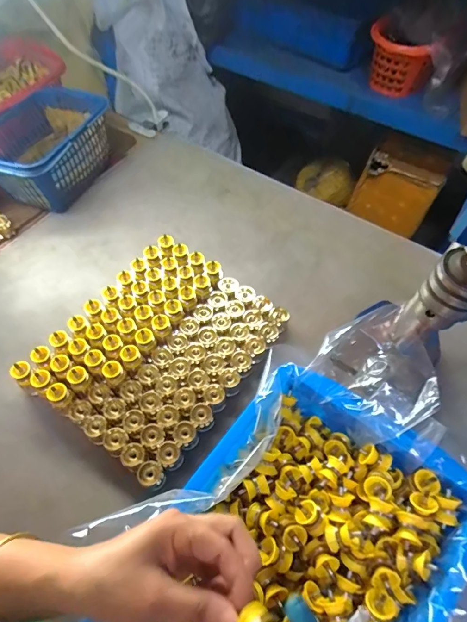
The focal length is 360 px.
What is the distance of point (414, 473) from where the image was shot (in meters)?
0.360

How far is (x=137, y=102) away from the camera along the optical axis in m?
1.074

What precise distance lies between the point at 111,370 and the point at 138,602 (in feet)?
0.998

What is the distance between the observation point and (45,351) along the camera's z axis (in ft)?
1.555

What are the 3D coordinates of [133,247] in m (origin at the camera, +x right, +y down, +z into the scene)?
(-0.184, -0.111, 0.666)

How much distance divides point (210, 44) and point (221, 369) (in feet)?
3.711

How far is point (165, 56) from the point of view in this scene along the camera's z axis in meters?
1.017

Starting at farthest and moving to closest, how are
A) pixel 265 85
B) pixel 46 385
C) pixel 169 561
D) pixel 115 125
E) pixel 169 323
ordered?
pixel 265 85
pixel 115 125
pixel 169 323
pixel 46 385
pixel 169 561

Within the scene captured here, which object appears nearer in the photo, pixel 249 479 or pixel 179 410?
pixel 249 479

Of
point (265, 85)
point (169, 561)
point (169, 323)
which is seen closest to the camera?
point (169, 561)

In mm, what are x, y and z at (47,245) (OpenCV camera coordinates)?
(-338, -115, 654)

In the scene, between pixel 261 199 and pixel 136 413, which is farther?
pixel 261 199

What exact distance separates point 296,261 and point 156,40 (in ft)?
2.522

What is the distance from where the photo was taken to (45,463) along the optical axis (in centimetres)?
44.5

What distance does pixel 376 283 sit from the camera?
617 mm

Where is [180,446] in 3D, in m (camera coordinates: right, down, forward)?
(-0.068, 0.172, 0.435)

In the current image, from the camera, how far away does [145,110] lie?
3.645 feet

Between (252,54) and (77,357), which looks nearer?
(77,357)

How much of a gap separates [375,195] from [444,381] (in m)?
0.880

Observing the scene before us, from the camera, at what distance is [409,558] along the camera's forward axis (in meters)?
0.314

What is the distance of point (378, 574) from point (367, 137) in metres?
1.572

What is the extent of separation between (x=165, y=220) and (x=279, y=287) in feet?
0.820

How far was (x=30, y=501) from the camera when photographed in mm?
414
